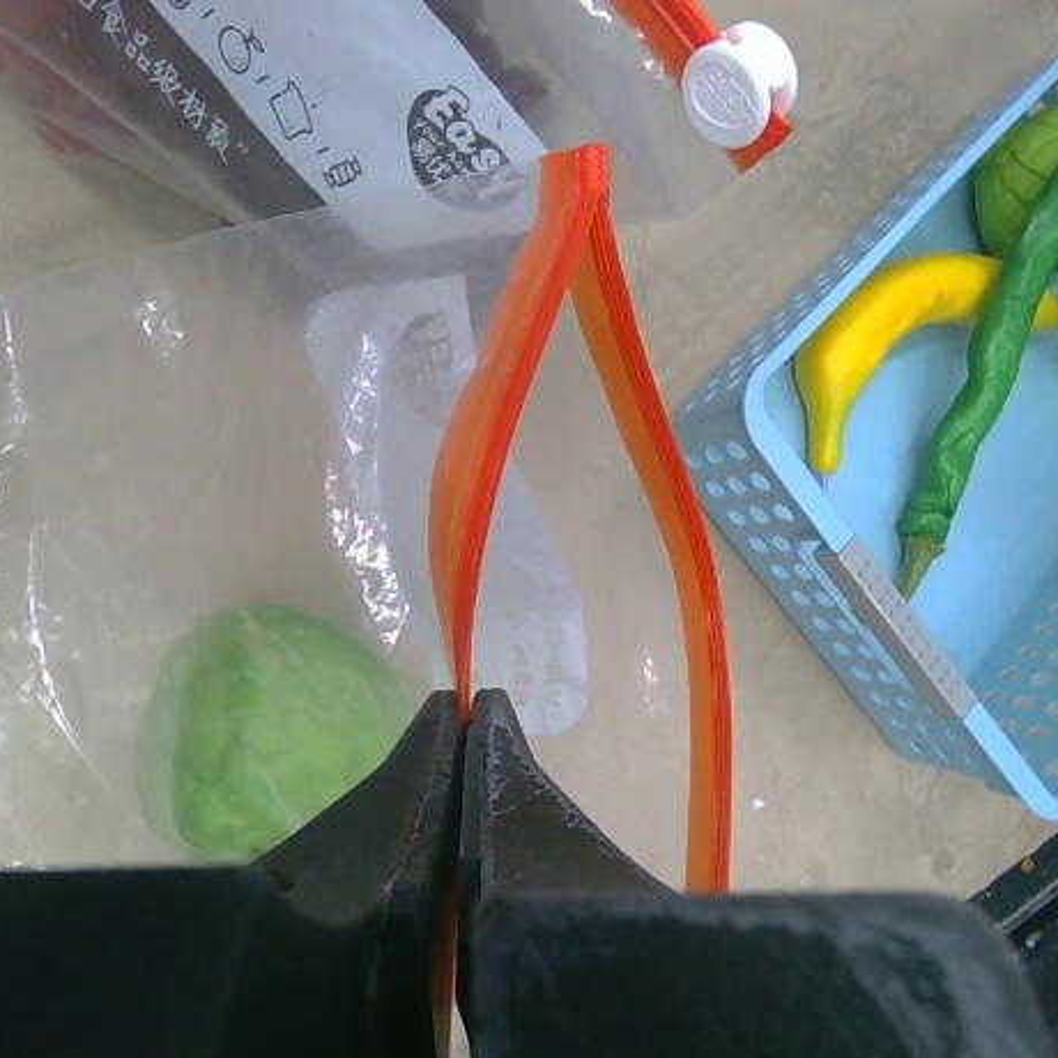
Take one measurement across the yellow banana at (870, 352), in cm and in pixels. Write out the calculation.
Actual size ≈ 9.9 cm
Opposite edges: (807, 421), (960, 255)
Apparent size = √((960 − 807)² + (421 − 255)²) = 226 px
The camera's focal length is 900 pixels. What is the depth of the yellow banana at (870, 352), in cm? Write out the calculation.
Distance from the camera = focal length × actual size / apparent size = 900 × 9.9 / 226 = 39.4 cm
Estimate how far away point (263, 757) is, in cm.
22.6
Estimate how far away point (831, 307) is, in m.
0.307
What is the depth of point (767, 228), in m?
0.398
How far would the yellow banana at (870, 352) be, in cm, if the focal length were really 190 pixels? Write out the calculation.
Distance from the camera = focal length × actual size / apparent size = 190 × 9.9 / 226 = 8.3 cm
